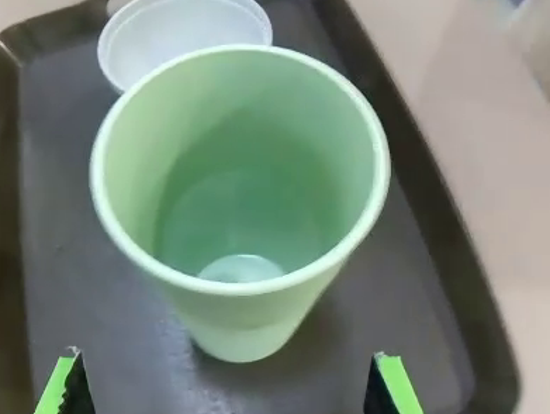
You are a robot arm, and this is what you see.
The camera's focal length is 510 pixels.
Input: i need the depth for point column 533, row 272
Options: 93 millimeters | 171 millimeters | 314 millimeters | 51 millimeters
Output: 314 millimeters
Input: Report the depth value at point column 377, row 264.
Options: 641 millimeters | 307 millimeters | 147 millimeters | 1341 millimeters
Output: 307 millimeters
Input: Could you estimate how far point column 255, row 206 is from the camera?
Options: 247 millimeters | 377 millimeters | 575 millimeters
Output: 247 millimeters
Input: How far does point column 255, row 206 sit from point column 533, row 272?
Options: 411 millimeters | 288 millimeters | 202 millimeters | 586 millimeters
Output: 202 millimeters
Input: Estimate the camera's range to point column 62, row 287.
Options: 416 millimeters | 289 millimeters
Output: 289 millimeters
